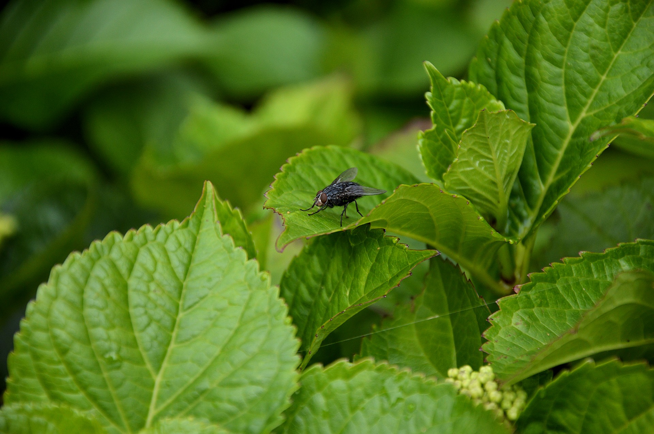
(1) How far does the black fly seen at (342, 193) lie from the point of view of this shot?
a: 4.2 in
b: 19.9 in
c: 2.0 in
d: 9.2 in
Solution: a
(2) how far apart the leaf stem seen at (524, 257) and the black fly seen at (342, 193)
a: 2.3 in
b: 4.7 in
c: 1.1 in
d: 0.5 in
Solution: c
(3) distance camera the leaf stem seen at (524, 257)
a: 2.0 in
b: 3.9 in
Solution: b
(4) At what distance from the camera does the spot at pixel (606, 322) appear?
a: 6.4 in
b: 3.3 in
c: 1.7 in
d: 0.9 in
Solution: b
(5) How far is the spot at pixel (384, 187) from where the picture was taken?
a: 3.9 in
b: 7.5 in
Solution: a
